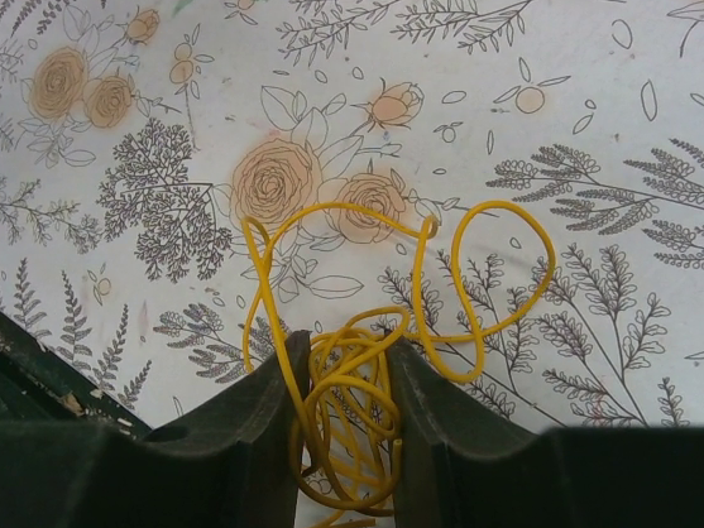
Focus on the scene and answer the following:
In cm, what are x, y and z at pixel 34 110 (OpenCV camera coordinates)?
(-16.4, -7.9, 25.7)

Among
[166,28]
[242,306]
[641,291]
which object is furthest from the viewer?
[166,28]

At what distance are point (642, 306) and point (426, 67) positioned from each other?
108mm

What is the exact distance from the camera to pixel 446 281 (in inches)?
6.45

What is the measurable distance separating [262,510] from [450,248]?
0.11 metres

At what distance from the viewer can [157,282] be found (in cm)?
20.7

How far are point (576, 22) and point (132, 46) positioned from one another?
19.6cm

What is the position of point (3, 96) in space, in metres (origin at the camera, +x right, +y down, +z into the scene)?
(-0.189, -0.091, 0.268)

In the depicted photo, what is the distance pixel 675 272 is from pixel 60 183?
0.844 ft

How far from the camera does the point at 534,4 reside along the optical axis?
17.1cm

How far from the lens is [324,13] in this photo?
0.20 metres

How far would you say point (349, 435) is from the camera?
16.3 centimetres

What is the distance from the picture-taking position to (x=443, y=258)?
0.17 meters

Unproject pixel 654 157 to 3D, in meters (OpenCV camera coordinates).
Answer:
(0.090, -0.032, 0.149)

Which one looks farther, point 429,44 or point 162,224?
point 162,224

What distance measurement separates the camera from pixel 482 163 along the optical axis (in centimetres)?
16.7

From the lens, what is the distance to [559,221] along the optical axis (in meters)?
0.15

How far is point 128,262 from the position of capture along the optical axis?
215 mm

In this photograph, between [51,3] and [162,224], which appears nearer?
[162,224]

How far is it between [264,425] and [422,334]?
89 millimetres

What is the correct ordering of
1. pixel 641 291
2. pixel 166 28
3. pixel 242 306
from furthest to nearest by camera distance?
1. pixel 166 28
2. pixel 242 306
3. pixel 641 291

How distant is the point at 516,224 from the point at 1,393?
0.811 feet

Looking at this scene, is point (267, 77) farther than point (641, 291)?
Yes
